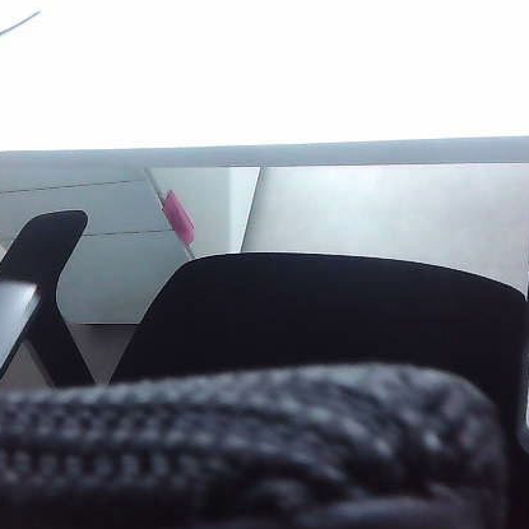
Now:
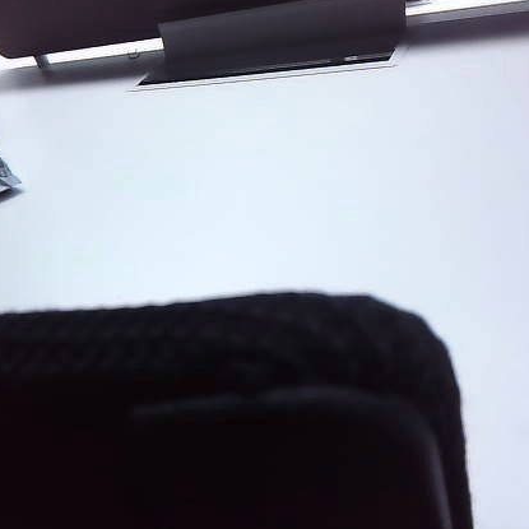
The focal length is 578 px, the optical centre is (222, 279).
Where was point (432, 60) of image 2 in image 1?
out of view
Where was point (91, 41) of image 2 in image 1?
out of view
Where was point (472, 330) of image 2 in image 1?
[481, 18]
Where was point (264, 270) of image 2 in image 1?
[314, 14]
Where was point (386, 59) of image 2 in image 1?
out of view
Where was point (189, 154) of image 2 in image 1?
out of view
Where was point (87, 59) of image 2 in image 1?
out of view
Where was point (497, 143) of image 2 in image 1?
out of view
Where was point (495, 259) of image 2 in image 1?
out of view
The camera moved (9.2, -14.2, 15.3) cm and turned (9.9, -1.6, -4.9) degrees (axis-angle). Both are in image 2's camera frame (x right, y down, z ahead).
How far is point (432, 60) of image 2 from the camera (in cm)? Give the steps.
Same point in image 1: out of view, so can't triangulate
Depth ≈ 66.1 cm
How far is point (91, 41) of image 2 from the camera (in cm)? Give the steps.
Same point in image 1: out of view, so can't triangulate
Depth ≈ 97.5 cm
